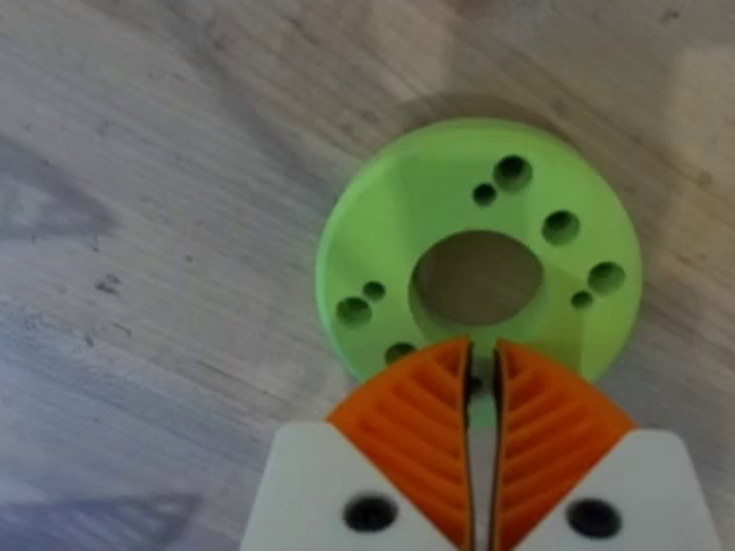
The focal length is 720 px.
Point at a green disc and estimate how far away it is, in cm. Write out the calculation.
Pixel: (479, 174)
Edges: (319, 249), (638, 249)
Size in pixels = 638 − 319 = 319 px
True size ≈ 9.0 cm
Distance from the camera = focal length × true size ÷ size in pixels = 720 × 9.0 ÷ 319 = 20.3 cm
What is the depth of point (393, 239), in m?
0.200
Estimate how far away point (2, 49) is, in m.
0.182
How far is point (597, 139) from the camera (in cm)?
19.2
